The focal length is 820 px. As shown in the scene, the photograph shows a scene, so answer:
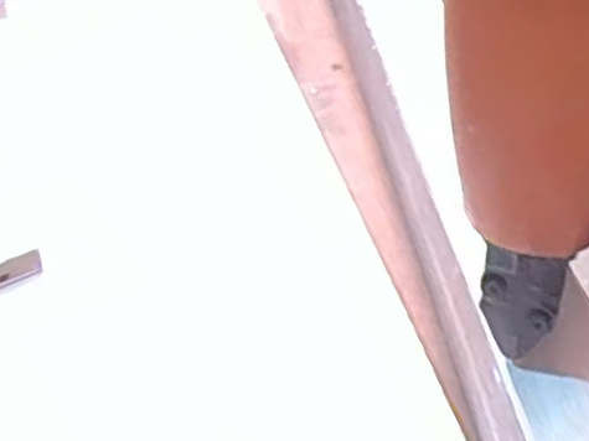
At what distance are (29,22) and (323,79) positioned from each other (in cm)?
21.0

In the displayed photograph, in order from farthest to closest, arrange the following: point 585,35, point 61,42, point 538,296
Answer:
point 61,42 > point 538,296 > point 585,35

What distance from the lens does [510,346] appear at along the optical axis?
299 millimetres

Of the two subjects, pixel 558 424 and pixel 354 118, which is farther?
pixel 354 118

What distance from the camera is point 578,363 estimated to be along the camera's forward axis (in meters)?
0.308

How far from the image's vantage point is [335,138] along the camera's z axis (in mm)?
489

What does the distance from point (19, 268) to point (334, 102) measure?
8.37 inches

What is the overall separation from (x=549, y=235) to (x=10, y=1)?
0.451 meters

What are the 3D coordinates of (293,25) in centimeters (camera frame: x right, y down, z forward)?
(-0.1, -13.6, 56.7)

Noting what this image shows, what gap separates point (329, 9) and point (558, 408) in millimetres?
355

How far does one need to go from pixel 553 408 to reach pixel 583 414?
0.011m

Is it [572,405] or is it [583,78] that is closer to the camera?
[583,78]

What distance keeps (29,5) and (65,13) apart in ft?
0.085

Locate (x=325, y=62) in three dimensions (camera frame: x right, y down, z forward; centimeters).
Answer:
(2.0, -10.4, 53.6)

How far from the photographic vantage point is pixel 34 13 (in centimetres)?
55.8

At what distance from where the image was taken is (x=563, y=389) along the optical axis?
12.09 inches

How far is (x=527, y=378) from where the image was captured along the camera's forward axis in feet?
1.018

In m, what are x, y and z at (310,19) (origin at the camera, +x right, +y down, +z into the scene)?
(0.011, -0.141, 0.571)

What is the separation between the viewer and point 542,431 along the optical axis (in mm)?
300

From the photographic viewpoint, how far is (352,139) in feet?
1.593

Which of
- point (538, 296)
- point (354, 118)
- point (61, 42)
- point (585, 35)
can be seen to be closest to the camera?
point (585, 35)

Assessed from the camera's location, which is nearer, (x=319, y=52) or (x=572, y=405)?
(x=572, y=405)

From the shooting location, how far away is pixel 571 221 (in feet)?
0.771
